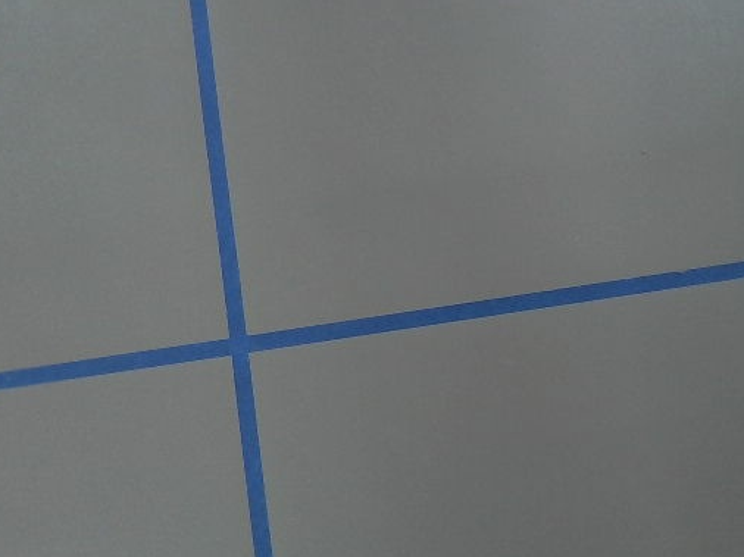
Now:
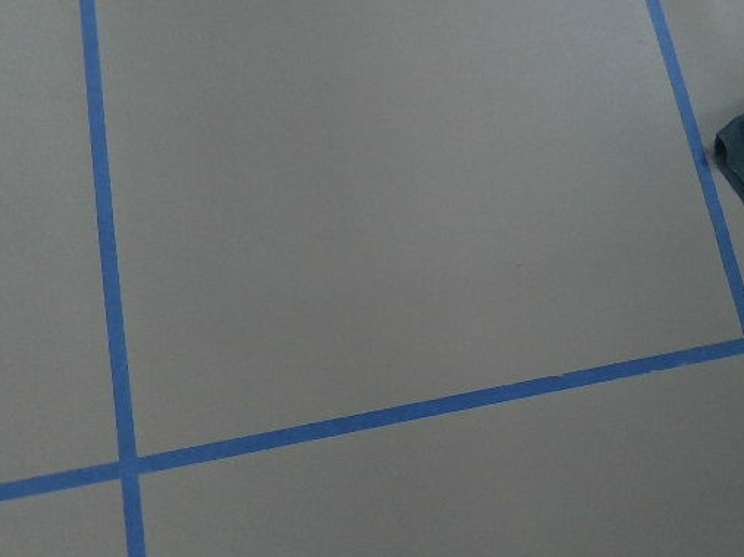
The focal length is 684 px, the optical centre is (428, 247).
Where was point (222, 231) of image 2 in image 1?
[330, 107]
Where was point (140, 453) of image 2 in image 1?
[250, 331]
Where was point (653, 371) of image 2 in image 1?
out of view
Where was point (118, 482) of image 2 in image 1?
[228, 359]
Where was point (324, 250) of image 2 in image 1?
[436, 131]
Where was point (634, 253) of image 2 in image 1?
out of view
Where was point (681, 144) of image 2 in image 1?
out of view
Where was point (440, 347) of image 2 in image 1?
[557, 237]
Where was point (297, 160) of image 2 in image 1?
[409, 33]
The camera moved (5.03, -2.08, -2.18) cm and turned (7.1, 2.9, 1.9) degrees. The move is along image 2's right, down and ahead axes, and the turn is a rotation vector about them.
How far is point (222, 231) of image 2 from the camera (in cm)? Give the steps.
Same point in image 1: (330, 107)
Lens distortion: small
With the camera's turn undone = (330, 107) rotated by (-7.1, -2.9, -1.9) degrees = (293, 197)
Disparity in x = 293 - 222 = 71 px
Pixels from centre = 293 - 428 = -135 px
Depth = (focal length * move right - pixels from centre * move ahead) / disparity = (684 * 5.03 - (-135) * (-2.18)) / 71 = (3440.52 - 294.3) / 71 = 3146.22 / 71 = 44.3 cm
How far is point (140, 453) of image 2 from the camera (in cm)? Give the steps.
Same point in image 1: (250, 331)
Lens distortion: small
With the camera's turn undone = (250, 331) rotated by (-7.1, -2.9, -1.9) degrees = (212, 428)
Disparity in x = 212 - 140 = 72 px
Pixels from centre = 212 - 428 = -216 px
Depth = (focal length * move right - pixels from centre * move ahead) / disparity = (684 * 5.03 - (-216) * (-2.18)) / 72 = (3440.52 - 470.88) / 72 = 2969.64 / 72 = 41.2 cm
